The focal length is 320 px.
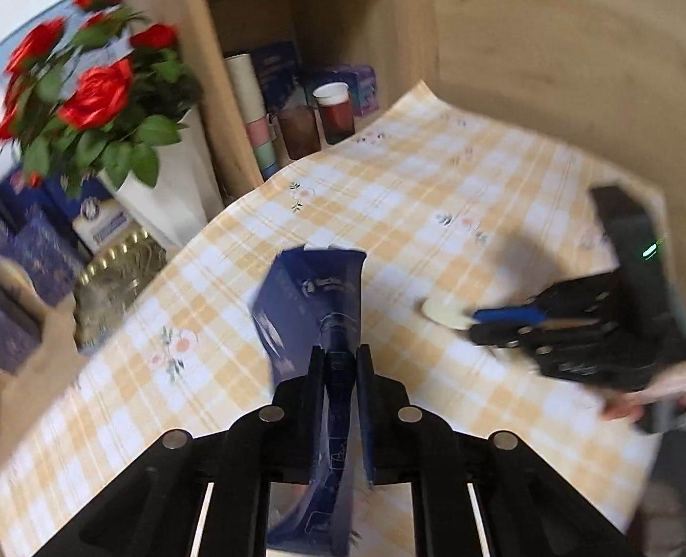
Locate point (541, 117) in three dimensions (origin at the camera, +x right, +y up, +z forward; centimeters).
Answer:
(43.1, 34.5, 51.7)

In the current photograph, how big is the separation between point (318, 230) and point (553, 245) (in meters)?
0.29

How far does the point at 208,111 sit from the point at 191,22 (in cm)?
13.7

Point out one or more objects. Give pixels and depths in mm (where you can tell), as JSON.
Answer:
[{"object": "flattened dark blue carton", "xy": [313, 321]}, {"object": "checked tablecloth", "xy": [443, 198], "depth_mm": 391}, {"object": "wooden wall", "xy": [571, 35]}]

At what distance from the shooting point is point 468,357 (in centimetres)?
25.4

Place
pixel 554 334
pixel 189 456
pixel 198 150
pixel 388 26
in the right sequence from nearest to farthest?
pixel 189 456, pixel 554 334, pixel 198 150, pixel 388 26

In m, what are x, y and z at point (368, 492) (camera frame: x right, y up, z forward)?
(0.019, -0.158, 0.194)

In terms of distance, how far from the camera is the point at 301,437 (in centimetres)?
7.6

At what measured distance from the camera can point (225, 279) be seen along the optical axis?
0.36 m

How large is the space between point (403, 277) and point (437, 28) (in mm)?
624

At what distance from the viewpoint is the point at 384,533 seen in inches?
6.77

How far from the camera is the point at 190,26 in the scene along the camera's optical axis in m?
0.25

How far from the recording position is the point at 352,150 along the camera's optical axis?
0.50 meters

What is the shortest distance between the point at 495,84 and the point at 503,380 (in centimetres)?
63.5

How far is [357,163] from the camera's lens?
1.527ft

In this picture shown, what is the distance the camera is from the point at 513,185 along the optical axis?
39.7 cm

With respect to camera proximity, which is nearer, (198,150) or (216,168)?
(198,150)

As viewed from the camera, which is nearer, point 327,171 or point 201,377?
point 201,377
